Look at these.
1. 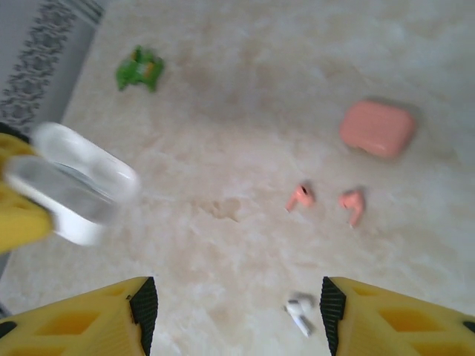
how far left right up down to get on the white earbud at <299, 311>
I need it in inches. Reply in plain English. For the TCP to aim directly at the white earbud at <299, 311>, the required in-plane correction is 2.1 in right and 5.6 in down.
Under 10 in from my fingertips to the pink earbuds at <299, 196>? yes
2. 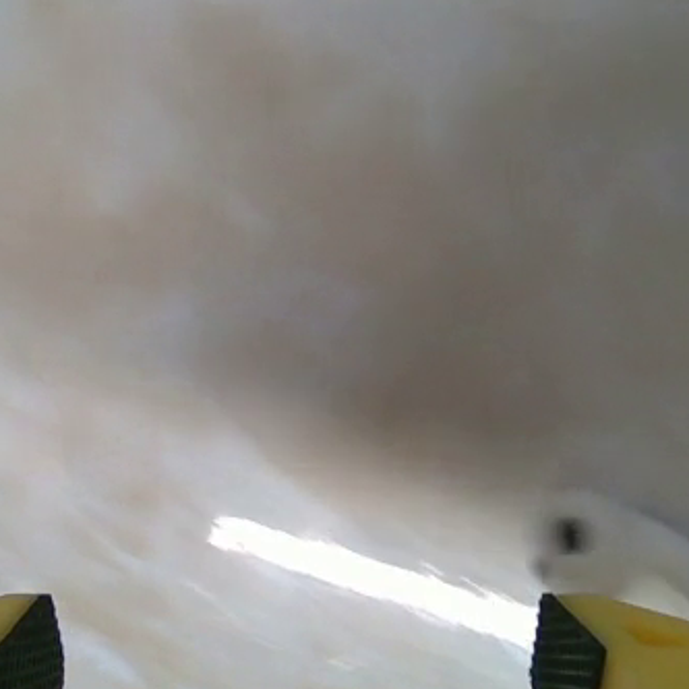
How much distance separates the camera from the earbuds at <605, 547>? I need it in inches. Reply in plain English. The earbuds at <605, 547> has a depth from the camera of 4.6 in.
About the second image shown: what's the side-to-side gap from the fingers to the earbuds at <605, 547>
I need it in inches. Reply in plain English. The left-right offset of the earbuds at <605, 547> with respect to the end effector is 1.7 in right.
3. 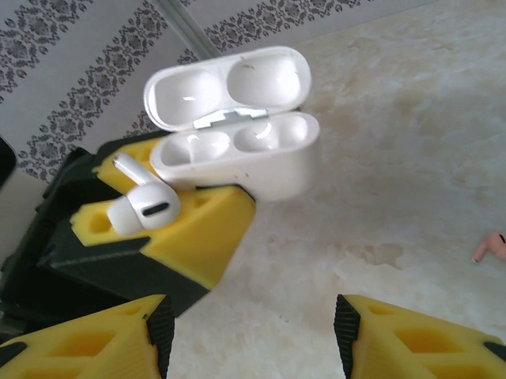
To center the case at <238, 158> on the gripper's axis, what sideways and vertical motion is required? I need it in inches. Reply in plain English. The planar move that aligns the end effector with the case at <238, 158> is 0.2 in left and 1.5 in up.
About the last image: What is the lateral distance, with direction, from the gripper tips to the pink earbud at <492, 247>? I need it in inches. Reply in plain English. Compared with the fingertips, the pink earbud at <492, 247> sits off to the side by 8.0 in right.
